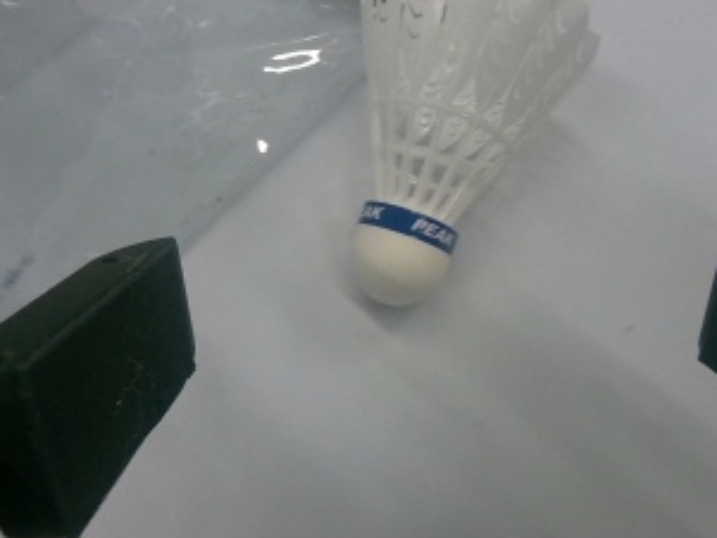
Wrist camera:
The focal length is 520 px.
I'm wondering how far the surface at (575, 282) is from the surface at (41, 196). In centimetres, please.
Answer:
16.9 centimetres
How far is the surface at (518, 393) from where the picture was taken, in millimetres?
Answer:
129 millimetres
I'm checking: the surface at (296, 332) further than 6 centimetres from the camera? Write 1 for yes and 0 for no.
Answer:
1
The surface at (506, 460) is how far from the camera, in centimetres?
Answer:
12.4 centimetres
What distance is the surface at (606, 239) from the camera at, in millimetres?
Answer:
140 millimetres
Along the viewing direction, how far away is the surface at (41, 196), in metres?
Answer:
0.177 metres
